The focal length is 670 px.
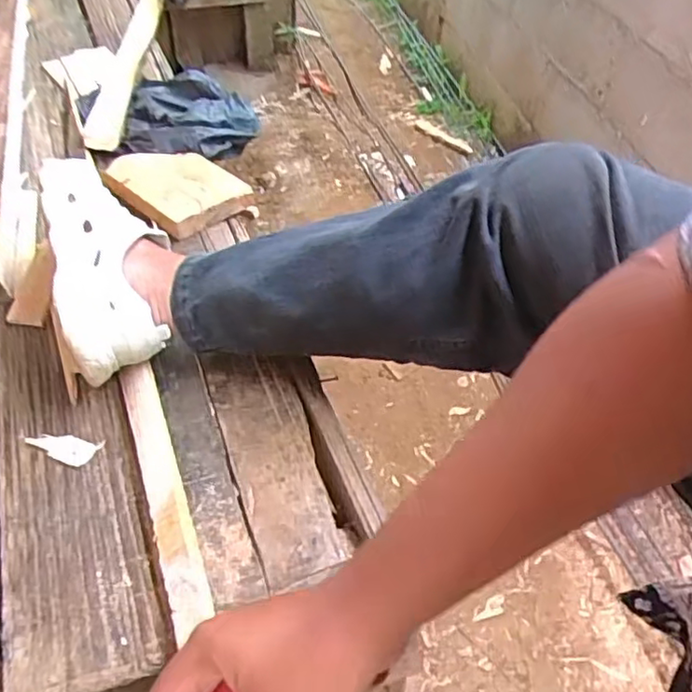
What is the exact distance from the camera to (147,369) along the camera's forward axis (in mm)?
664

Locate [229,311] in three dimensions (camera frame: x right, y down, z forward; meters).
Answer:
(-0.109, -0.032, 0.627)

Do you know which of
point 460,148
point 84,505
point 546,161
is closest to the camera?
point 546,161

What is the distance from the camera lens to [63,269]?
2.141 ft

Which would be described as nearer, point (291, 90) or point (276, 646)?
point (276, 646)

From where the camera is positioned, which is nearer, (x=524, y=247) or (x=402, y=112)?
(x=524, y=247)

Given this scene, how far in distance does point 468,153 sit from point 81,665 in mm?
2092

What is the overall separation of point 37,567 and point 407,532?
0.37 metres

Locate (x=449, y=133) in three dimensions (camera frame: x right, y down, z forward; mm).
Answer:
(369, -752, 2378)

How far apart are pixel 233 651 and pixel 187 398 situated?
38.7 cm

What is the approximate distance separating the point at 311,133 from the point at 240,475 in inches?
65.79

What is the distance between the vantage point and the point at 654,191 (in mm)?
498

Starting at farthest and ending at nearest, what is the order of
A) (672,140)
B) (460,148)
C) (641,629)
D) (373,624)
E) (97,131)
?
(460,148) → (672,140) → (641,629) → (97,131) → (373,624)

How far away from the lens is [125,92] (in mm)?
1096

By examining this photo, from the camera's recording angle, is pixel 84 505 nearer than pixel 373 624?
No

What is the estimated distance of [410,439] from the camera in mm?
1406

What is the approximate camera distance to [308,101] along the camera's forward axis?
2.54 metres

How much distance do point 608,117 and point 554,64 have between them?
0.46 m

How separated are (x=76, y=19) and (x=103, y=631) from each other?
128.9 centimetres

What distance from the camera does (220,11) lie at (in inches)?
91.53

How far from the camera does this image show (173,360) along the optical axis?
0.72 metres

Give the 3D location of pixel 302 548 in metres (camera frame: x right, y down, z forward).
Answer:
(-0.036, 0.169, 0.559)

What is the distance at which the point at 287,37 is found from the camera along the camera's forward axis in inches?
102.38
